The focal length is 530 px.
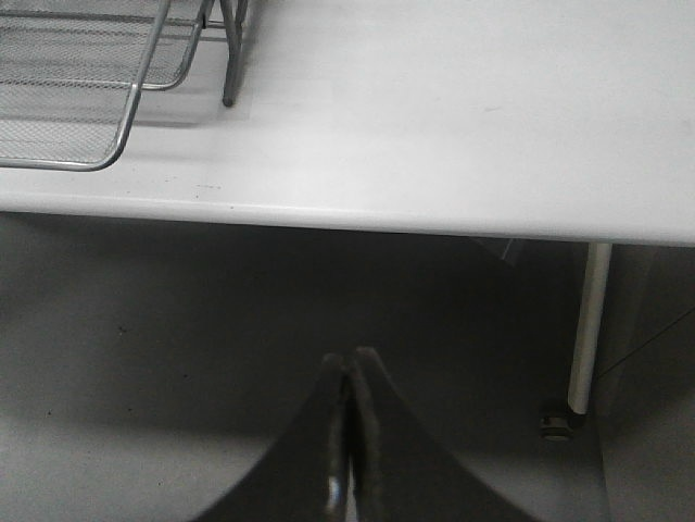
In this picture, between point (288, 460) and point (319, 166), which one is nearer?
point (288, 460)

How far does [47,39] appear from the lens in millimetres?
537

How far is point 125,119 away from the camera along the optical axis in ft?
1.115

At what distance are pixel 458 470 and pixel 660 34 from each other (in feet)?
2.002

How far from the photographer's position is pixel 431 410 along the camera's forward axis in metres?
1.087

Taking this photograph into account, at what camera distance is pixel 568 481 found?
3.310ft

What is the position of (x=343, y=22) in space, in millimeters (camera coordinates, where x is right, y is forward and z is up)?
(-1, 555, 233)

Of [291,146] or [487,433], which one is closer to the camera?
[291,146]

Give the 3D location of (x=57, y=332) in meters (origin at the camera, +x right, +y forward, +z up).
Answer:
(-0.630, 1.183, -0.183)

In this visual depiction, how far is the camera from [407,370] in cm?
112.6

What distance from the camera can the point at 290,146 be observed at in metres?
0.477

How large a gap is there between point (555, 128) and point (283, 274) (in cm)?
83.3

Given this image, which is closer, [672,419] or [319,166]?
[319,166]

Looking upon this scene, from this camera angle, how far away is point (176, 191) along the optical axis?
45.5 cm

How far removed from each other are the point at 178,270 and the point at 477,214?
944 millimetres

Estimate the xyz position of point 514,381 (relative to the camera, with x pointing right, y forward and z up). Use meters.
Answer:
(0.350, 1.109, -0.273)

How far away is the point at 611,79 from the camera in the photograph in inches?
20.08

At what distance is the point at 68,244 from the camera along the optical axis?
4.197ft

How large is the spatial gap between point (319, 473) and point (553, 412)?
3.671 ft

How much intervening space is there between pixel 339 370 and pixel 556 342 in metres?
1.153

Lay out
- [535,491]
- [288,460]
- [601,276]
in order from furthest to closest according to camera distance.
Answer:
1. [535,491]
2. [601,276]
3. [288,460]

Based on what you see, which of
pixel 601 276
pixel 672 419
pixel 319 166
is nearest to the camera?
pixel 319 166

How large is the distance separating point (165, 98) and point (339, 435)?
1.602ft
